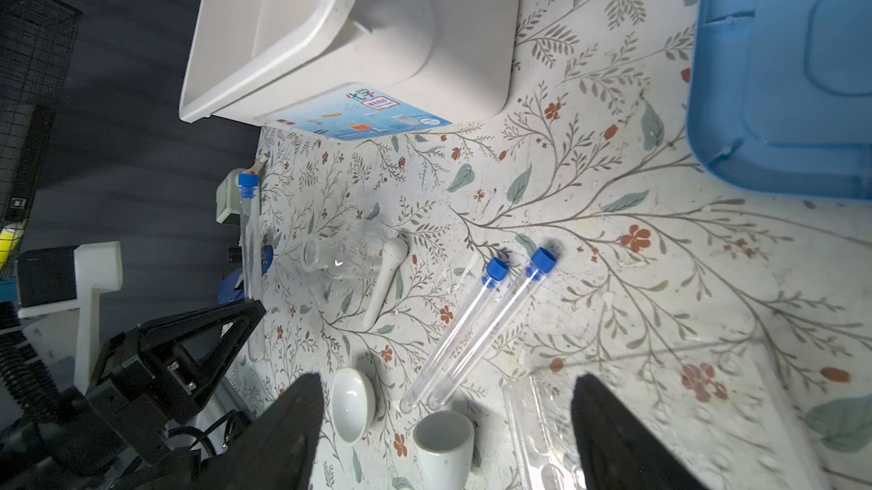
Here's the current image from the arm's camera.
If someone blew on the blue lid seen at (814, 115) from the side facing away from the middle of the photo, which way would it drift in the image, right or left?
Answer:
Left
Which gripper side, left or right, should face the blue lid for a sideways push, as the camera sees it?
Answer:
Right
